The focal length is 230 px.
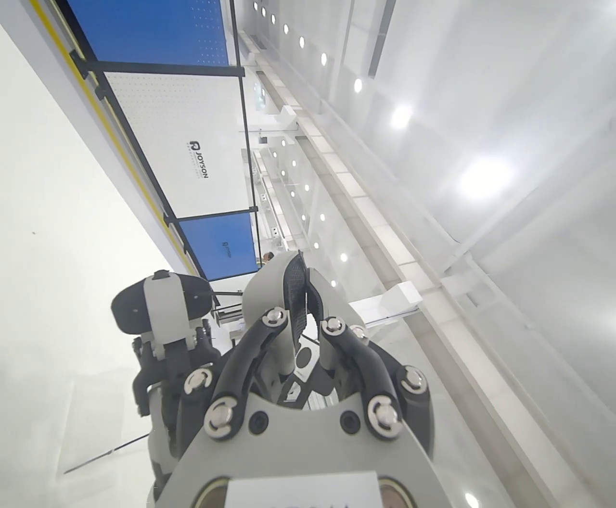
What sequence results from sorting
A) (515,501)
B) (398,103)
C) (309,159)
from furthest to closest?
(309,159) > (398,103) > (515,501)

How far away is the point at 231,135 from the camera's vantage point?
2.104m

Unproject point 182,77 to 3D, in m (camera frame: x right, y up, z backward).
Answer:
(-0.996, 1.526, -1.696)

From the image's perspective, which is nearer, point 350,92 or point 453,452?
point 453,452

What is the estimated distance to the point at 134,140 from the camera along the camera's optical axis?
1881 mm

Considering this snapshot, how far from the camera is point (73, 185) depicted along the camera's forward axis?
33.0 cm

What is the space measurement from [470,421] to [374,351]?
482.8 cm

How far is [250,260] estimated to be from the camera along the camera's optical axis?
3523 millimetres

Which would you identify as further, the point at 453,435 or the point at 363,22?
the point at 363,22

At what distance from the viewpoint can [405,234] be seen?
15.655 ft

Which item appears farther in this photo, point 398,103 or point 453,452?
point 398,103

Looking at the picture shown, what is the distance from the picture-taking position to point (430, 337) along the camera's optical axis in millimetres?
3968

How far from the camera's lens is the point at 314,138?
6.128m

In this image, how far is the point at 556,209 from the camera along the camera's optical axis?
8.688 feet

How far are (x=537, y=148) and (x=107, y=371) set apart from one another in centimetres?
412.0

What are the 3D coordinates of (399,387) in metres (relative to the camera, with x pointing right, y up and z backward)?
(0.032, -0.041, -0.075)

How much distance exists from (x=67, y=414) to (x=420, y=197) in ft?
16.615

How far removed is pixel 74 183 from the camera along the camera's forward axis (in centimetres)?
33.3

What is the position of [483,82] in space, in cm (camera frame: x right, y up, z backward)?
(243.2, 257.9, -290.2)

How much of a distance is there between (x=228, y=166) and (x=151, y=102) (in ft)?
2.486

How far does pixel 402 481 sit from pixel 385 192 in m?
5.632

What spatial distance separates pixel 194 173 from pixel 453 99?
3.927m

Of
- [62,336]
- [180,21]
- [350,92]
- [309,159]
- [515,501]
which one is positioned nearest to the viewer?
[62,336]
